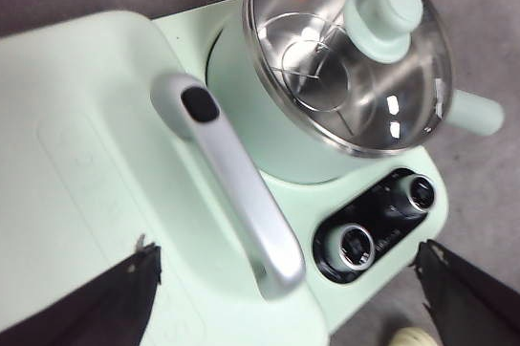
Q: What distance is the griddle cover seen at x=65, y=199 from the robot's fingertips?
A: 6 in.
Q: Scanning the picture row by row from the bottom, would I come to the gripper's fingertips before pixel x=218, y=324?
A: No.
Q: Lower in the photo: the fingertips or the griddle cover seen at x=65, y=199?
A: The fingertips.
